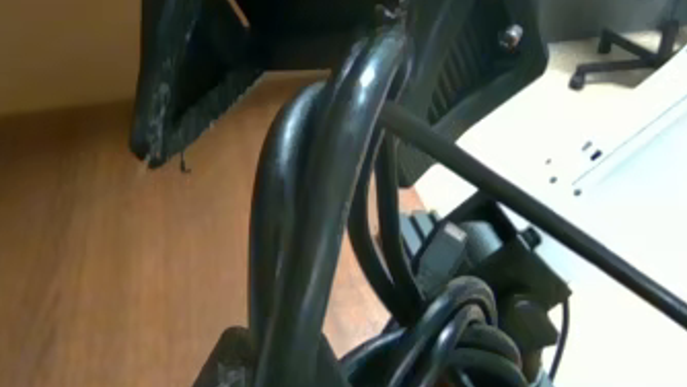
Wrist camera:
What's the camera depth reading for the spot at (488,221)?
Roughly 47.0 cm.
Which one is closer up, the spot at (305,344) or the spot at (484,77)?
The spot at (305,344).
Camera-to-spot at (554,291) range?
Roughly 45.8 cm.
what is distance of the spot at (210,81) to the camera
Roughly 26.0 cm.
